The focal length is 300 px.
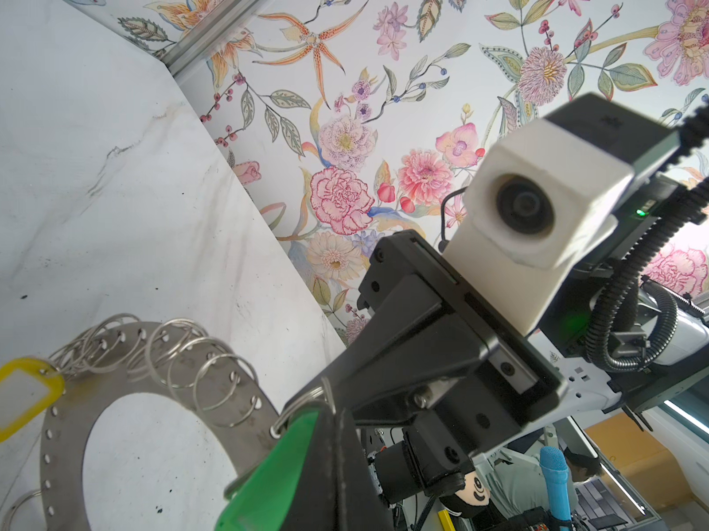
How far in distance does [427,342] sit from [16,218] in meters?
0.267

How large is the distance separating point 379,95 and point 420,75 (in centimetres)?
9.0

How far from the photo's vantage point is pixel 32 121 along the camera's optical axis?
225 mm

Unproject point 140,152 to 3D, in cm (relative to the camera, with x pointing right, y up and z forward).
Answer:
(-25.8, 12.7, 33.8)

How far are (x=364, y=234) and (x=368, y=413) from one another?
57.3 centimetres

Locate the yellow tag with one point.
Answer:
[5, 399]

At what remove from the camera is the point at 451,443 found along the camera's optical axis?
0.152 metres

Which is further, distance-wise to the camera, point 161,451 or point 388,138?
point 388,138

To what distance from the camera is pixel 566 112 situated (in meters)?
0.092

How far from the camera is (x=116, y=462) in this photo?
0.171 meters

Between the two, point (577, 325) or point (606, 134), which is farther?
point (577, 325)

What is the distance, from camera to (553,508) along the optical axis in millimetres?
650

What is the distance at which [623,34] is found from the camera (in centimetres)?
60.6

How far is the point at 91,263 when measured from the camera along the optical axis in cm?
21.5

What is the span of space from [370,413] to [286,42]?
2.306ft

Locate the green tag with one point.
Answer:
(277, 469)

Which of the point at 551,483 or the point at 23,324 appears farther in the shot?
the point at 551,483

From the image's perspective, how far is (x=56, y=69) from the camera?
278mm

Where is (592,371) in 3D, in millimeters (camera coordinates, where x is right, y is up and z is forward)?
(294, -123, 399)
